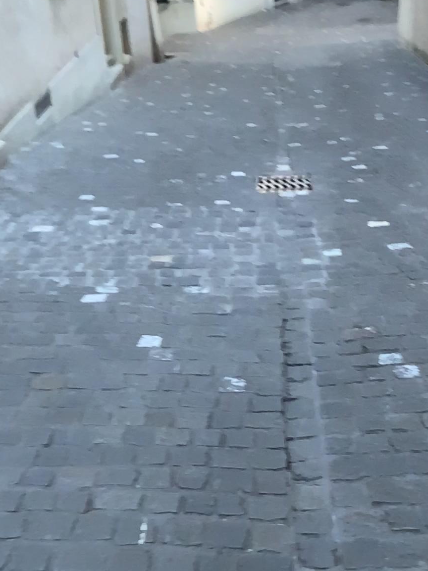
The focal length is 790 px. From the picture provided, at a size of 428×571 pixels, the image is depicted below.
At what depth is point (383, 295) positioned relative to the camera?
10.8ft

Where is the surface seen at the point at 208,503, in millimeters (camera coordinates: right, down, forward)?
(-14, 558, 2068)

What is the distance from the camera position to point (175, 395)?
2.61m

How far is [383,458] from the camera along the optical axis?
7.21ft

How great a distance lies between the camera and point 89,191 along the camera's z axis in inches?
189

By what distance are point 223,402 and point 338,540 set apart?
29.3 inches

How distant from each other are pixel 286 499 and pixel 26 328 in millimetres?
1432

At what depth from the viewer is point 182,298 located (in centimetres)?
337

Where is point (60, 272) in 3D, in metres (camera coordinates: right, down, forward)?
(-0.72, -0.06, 3.71)

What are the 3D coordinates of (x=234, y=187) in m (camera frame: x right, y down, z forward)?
(0.13, -0.60, 4.79)

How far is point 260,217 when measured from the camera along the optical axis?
4312 mm

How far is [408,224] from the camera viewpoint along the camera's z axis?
417 centimetres

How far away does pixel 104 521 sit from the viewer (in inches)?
78.8

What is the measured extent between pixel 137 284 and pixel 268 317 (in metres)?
0.69

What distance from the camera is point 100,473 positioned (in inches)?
86.4
